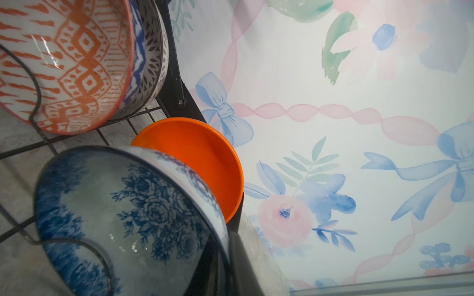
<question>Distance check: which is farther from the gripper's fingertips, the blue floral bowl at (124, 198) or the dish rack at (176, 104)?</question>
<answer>dish rack</answer>
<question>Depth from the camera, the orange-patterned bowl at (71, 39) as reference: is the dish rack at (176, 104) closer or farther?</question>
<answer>farther</answer>
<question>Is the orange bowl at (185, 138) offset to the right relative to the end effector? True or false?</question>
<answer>False.</answer>
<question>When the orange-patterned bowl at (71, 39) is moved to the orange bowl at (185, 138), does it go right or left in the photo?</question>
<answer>right</answer>
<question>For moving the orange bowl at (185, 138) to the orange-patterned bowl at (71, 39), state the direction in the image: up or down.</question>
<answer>up</answer>
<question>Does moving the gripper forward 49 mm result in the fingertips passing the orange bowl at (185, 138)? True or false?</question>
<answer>False.</answer>
